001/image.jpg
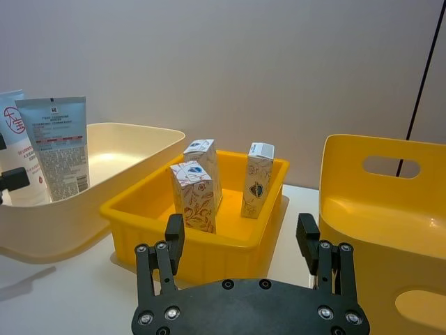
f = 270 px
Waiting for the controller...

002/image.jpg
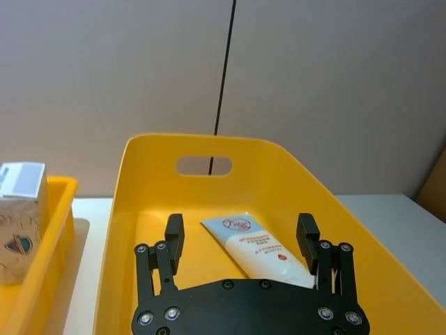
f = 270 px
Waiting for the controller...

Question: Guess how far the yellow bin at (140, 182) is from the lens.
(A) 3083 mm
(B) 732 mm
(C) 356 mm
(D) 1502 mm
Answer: C

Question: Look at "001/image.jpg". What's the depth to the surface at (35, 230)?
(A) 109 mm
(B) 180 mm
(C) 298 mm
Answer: C

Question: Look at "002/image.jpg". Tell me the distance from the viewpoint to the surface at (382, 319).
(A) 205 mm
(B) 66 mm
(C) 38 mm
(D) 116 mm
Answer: A

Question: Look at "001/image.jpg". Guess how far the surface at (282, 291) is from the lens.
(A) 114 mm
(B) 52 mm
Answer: A

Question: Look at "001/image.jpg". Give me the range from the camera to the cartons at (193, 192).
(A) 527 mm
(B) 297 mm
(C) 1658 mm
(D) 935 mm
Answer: B

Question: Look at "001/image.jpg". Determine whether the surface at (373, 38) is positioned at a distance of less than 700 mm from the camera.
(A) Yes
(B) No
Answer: A

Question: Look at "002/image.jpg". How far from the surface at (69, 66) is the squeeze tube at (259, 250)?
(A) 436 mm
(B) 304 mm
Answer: B

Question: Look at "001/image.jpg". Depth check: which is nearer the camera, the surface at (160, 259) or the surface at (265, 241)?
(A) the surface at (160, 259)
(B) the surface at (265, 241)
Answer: A

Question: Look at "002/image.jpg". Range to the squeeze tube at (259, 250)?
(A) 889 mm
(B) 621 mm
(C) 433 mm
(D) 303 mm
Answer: D

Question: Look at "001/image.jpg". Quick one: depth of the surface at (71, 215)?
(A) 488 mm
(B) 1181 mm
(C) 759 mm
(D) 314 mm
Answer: D

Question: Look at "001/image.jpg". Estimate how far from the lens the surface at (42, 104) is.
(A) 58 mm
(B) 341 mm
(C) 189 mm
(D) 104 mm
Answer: B

